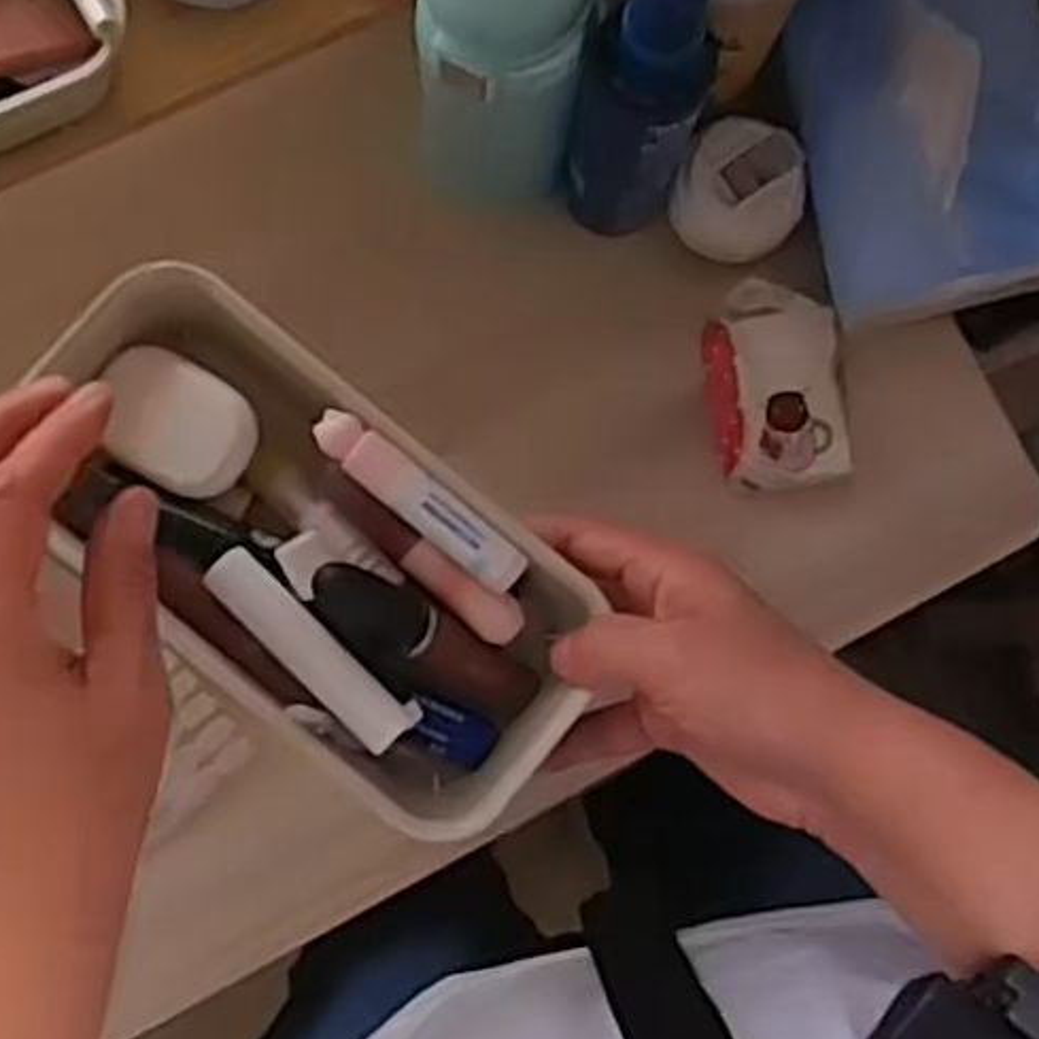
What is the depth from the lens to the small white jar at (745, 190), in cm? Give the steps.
Edges: (735, 115), (735, 264)
Actual size across the line of sight: about 6.3 cm
Size in pixels = 264 - 115 = 149 px
Focal length: about 1310 px
Distance = focal length * actual size / size in pixels = 1310 * 6.3 / 149 = 55.4 cm
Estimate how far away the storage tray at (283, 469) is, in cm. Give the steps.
Edges: (50, 345), (550, 755)
Actual size across the line of sight: about 20.8 cm
Size in pixels = sqrt((550 - 50)^2 + (755 - 345)^2) = 647 px
Distance = focal length * actual size / size in pixels = 1310 * 20.8 / 647 = 42.1 cm
